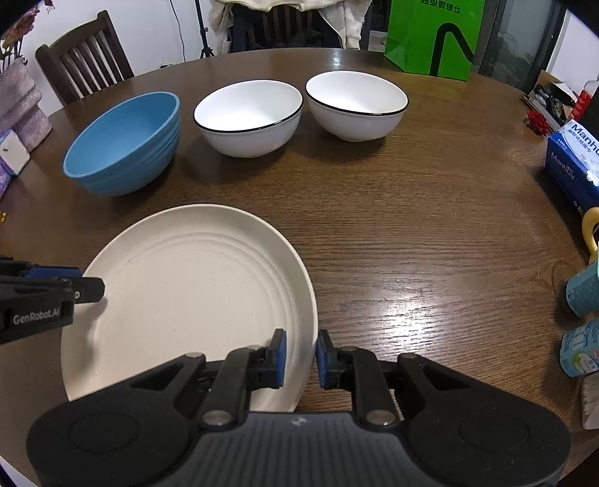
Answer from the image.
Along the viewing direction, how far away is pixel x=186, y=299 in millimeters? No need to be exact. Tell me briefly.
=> Around 183mm.
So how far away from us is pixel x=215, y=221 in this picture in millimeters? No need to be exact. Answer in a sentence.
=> The camera is 193mm from pixel x=215, y=221.
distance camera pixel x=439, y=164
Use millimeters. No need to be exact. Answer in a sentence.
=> That's 287mm.
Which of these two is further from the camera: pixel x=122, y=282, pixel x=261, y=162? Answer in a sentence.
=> I think pixel x=261, y=162.
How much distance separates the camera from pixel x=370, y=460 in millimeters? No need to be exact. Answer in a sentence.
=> It's 41mm away.
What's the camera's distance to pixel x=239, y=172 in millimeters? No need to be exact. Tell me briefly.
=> Approximately 278mm.
